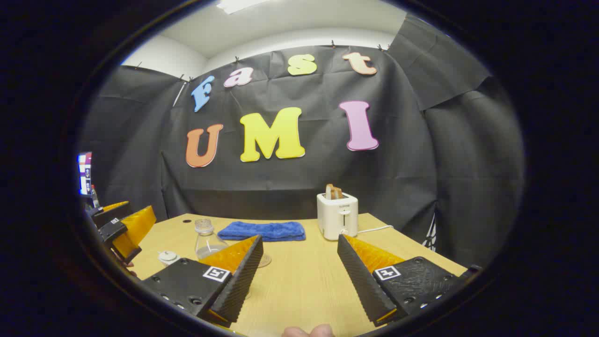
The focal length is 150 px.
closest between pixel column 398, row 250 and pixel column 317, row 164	pixel column 398, row 250
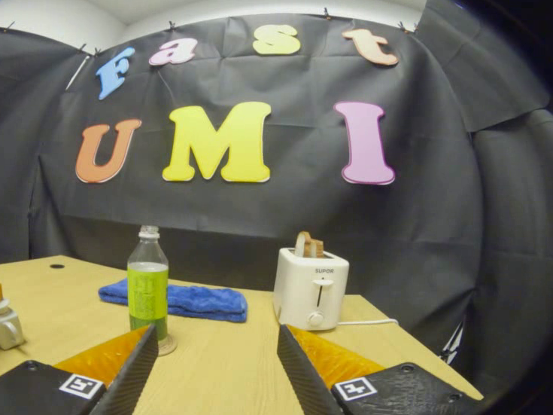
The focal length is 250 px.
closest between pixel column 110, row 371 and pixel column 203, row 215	pixel column 110, row 371
